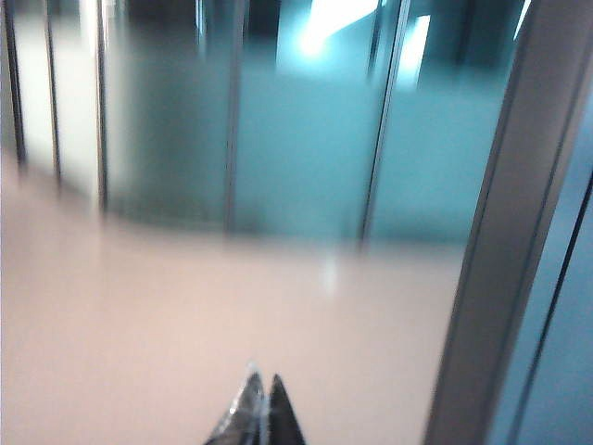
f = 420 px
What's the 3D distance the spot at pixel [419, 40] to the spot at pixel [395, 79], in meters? 0.173
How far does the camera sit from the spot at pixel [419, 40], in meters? 1.619
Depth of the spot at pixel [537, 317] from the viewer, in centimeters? 35.0
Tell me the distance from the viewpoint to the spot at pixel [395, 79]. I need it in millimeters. 1621
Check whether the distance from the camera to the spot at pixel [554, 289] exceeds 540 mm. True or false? false
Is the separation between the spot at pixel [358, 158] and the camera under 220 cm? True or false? true
